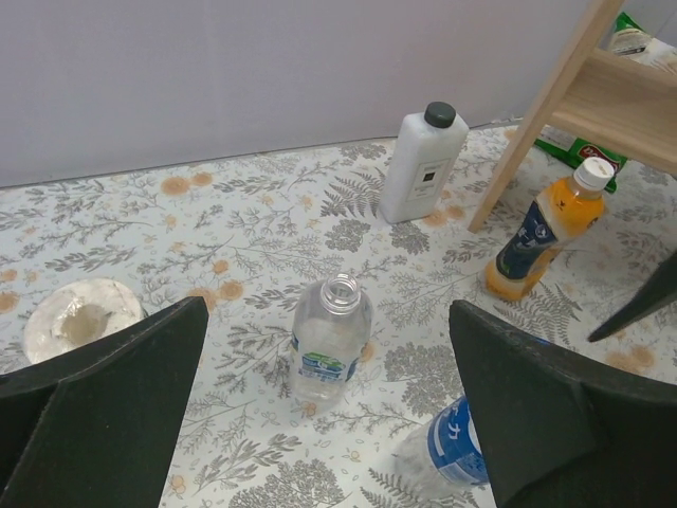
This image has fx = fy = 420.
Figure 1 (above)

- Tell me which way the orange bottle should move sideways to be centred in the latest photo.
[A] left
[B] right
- A
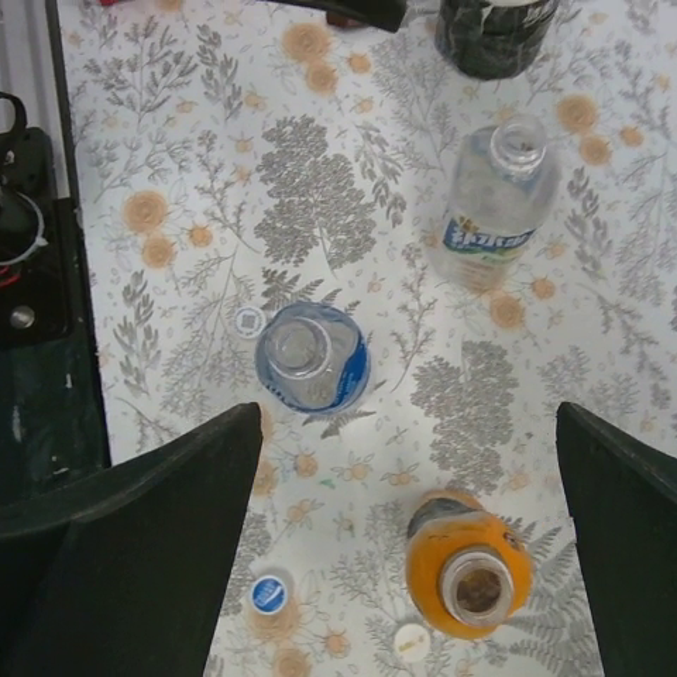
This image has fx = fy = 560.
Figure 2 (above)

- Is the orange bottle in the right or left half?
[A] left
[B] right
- B
